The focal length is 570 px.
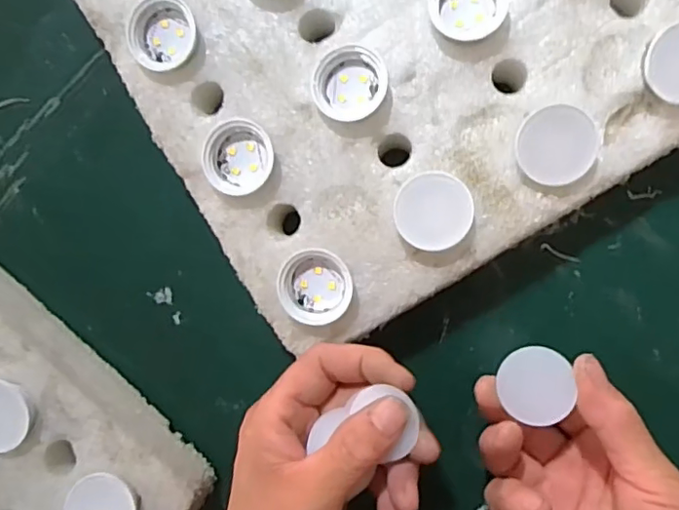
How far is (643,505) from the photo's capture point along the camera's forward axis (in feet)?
0.720

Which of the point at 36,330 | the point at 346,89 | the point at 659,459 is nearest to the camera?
the point at 659,459

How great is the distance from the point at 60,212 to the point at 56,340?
73 millimetres

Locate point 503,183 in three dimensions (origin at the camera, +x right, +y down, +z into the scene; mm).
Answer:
(75, -32, 259)

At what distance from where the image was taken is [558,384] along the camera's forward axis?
23.7cm

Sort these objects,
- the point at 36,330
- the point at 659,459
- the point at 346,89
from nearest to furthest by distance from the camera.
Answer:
the point at 659,459 < the point at 346,89 < the point at 36,330

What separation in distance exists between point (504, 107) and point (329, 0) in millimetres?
96

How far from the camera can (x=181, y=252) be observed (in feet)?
1.022

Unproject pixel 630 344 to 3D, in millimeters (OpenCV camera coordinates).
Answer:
(147, 45, 284)

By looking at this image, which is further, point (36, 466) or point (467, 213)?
point (36, 466)

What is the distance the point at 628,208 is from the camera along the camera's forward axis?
0.285m

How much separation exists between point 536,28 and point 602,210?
9.5 cm

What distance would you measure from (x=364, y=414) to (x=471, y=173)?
0.386ft

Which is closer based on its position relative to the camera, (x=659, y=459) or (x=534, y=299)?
(x=659, y=459)

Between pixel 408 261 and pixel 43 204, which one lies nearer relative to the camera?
pixel 408 261

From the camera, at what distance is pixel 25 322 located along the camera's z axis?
298 millimetres

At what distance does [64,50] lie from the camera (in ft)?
1.070

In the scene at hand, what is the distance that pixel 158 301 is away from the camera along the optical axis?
31.4cm

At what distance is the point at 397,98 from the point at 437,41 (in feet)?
0.104

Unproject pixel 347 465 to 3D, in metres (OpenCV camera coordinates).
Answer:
(0.003, 0.085, 0.229)

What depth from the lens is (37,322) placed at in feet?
0.997

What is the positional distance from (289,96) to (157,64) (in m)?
0.065

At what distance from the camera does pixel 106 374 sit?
1.004 ft
